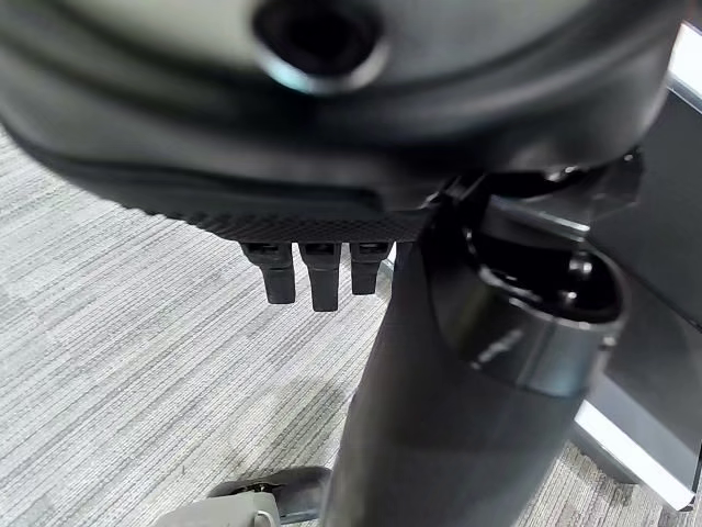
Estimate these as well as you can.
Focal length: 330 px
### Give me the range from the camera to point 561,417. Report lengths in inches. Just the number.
2.8

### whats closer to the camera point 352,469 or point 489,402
point 489,402

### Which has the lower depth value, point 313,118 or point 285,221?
point 313,118

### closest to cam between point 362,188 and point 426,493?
point 362,188

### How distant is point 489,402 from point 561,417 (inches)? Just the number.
0.6

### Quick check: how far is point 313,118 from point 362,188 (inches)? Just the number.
0.6

